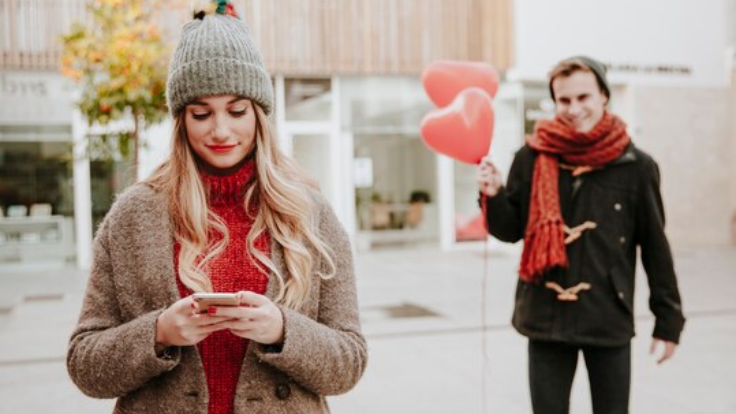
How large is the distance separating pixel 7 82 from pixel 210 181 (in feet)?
48.1

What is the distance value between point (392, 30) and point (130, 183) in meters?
14.9

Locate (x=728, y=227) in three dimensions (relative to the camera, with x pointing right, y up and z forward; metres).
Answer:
(8.29, -0.47, 17.61)

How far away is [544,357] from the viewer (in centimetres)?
308

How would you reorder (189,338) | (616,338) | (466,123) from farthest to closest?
(466,123)
(616,338)
(189,338)

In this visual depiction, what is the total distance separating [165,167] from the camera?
6.30 ft

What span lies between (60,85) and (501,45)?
9188mm

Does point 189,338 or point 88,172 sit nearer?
point 189,338

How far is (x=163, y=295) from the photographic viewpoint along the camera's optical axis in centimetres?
175

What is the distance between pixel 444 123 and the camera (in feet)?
12.7

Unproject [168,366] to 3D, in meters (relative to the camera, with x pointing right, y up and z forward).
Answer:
(-0.43, -0.35, 1.67)

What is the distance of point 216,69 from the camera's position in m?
1.82

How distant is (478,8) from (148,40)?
1002cm

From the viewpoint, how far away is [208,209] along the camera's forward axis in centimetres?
186

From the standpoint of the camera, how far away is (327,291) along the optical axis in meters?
1.91

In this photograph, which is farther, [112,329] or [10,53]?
[10,53]

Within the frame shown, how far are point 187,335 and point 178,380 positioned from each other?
0.64 ft

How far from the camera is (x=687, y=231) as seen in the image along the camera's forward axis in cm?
1730

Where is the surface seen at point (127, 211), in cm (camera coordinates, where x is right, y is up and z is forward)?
(-57, -1, 183)

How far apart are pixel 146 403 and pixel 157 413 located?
0.12ft

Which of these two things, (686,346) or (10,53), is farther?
(10,53)

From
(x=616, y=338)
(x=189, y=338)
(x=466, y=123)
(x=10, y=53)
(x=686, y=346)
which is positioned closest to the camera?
(x=189, y=338)

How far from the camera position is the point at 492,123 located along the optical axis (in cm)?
391
